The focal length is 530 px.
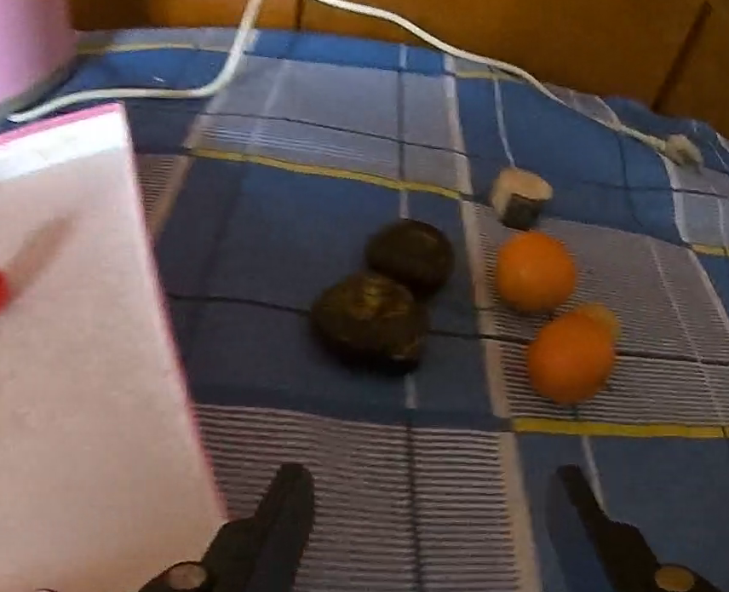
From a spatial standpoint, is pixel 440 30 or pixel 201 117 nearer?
pixel 201 117

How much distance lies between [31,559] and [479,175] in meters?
0.326

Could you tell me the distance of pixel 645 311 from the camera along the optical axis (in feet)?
0.917

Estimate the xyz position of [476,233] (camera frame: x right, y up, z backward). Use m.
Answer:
(0.065, 0.037, -0.299)

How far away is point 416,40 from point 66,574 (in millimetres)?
473

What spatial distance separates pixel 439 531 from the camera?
0.580 ft

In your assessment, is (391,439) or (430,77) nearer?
(391,439)

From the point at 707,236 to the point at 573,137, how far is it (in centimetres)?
13.1

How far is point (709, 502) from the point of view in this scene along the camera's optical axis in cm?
19.5

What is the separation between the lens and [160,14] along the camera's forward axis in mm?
443

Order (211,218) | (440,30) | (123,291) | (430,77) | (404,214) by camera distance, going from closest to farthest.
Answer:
1. (123,291)
2. (211,218)
3. (404,214)
4. (430,77)
5. (440,30)

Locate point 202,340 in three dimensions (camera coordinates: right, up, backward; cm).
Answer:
(-7.0, -1.8, -21.9)

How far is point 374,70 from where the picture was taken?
412mm

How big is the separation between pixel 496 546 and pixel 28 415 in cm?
19.1

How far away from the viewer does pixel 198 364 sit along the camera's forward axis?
8.28 inches

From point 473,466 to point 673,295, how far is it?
19.6 centimetres

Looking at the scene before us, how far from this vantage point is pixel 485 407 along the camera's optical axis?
0.219 meters

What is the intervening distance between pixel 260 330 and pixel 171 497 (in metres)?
0.085

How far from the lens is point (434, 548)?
0.172 m

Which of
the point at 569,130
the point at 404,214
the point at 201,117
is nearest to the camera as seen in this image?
the point at 404,214

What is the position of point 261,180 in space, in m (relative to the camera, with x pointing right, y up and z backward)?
(-0.060, 0.067, -0.295)

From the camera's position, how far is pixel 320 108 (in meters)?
0.358
